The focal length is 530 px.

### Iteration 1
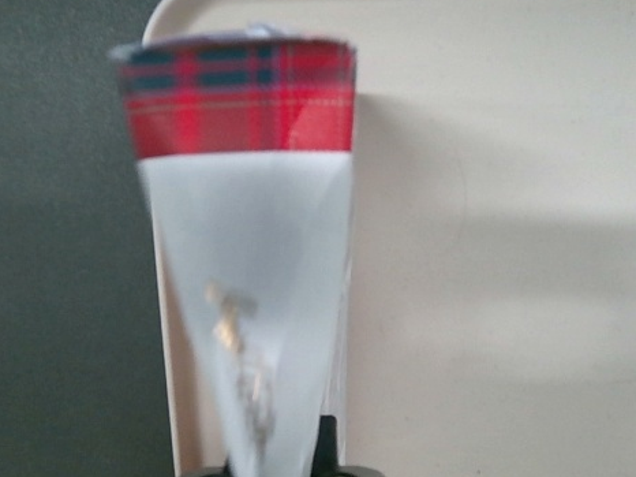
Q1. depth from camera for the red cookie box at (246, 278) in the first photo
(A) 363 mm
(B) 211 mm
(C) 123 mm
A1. (C)


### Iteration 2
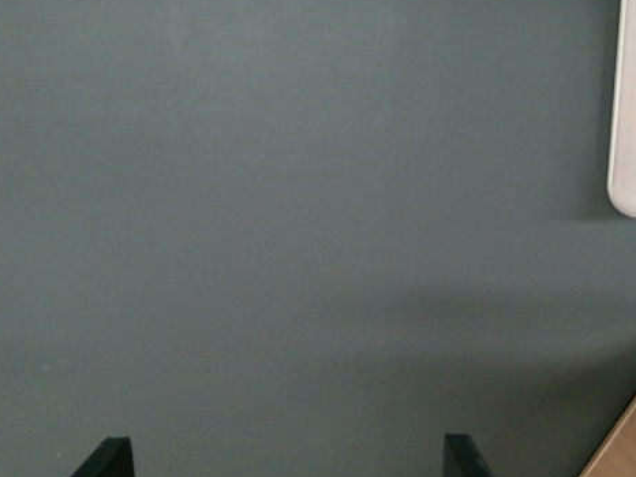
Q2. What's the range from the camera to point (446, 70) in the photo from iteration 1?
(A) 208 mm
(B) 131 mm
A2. (A)

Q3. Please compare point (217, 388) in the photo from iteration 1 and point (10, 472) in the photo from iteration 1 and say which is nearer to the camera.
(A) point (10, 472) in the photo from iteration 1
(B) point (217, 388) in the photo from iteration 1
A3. (B)

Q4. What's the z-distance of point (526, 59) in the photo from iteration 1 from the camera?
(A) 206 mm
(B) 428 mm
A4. (A)

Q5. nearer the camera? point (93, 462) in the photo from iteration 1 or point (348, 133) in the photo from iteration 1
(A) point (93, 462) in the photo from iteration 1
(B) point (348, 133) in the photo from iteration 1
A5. (B)

